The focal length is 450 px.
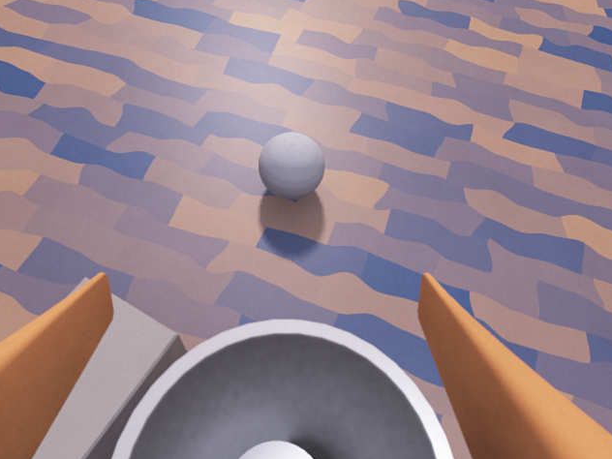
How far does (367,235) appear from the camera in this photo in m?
0.244

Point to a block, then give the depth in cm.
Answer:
[110, 386], 16.7 cm

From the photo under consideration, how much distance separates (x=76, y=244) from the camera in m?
0.228

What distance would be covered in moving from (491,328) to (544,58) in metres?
0.226

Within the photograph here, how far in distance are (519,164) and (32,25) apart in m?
0.336

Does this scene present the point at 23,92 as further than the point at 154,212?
Yes

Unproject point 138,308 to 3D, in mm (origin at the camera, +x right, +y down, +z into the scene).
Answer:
(-79, 37, 214)

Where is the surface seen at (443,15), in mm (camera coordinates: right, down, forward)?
(108, -167, 354)

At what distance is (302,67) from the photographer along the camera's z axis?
12.21 inches

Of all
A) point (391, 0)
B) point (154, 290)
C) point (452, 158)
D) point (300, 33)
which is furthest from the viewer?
point (391, 0)

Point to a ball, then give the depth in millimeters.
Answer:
(291, 166), 225 millimeters

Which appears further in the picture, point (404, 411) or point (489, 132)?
point (489, 132)

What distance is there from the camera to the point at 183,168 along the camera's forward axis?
10.15 inches

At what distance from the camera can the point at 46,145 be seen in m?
0.259

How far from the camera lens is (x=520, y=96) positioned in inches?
12.29

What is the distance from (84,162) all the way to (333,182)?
141 mm

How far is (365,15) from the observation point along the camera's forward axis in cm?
34.6

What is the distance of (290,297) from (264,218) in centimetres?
4.8

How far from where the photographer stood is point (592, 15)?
1.214 feet
